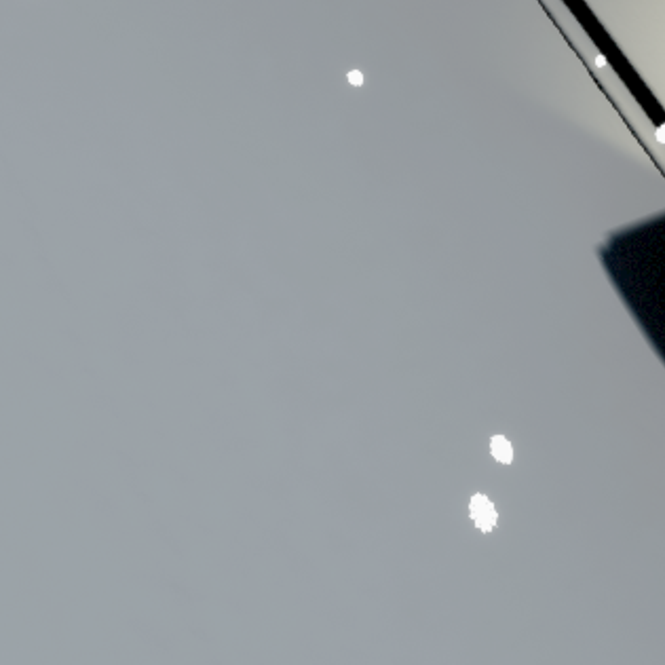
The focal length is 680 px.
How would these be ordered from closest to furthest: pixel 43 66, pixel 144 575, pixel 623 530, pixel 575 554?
pixel 144 575, pixel 43 66, pixel 575 554, pixel 623 530

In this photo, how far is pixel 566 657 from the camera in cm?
404

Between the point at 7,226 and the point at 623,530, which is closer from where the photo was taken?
the point at 7,226

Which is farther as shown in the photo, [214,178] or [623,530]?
[623,530]

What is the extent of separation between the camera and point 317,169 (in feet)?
15.2

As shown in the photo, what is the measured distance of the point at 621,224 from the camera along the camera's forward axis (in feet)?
20.8

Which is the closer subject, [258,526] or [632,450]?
[258,526]

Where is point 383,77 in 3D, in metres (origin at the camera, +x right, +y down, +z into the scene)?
(0.42, -2.14, 5.45)

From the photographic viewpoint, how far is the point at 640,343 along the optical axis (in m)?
5.70

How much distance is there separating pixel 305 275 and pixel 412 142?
1801 millimetres

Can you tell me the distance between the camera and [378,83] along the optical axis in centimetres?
539

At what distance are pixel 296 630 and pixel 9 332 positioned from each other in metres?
1.94

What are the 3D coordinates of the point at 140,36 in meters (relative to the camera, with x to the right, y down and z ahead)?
(-1.28, -1.98, 4.27)

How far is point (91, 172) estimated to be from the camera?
3703 millimetres

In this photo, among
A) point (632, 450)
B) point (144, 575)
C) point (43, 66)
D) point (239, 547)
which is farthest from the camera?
point (632, 450)

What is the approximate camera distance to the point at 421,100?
5579mm

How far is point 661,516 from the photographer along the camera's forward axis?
4926mm

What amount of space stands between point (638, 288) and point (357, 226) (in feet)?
9.51

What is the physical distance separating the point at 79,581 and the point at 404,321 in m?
2.44

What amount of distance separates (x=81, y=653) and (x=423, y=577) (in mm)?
1759

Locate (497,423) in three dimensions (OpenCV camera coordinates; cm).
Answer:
(106, 56, 450)

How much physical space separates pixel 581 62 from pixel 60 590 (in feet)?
23.9

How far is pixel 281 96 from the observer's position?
15.5ft
